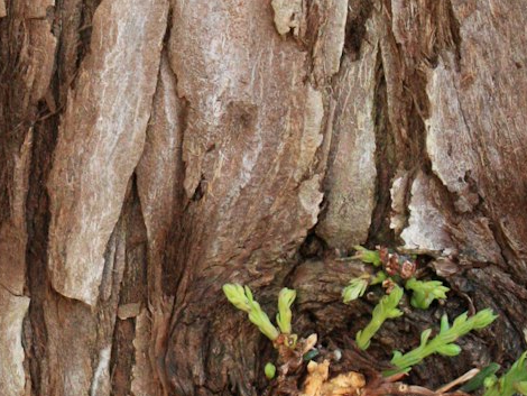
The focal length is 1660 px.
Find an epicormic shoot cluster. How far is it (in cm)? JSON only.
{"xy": [386, 389], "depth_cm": 36.2}
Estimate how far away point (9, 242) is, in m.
0.377
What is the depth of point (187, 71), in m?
0.371
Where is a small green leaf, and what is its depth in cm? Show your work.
Position in the image: (443, 339)
Opposite edges: (393, 367), (493, 312)
Span in pixels = √((493 - 393)² + (367 - 312)²) = 114 px
Physical span ≈ 2.5 cm
Depth = focal length · physical span / span in pixels = 1660 · 2.5 / 114 = 36.4 cm
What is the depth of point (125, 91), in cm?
37.1
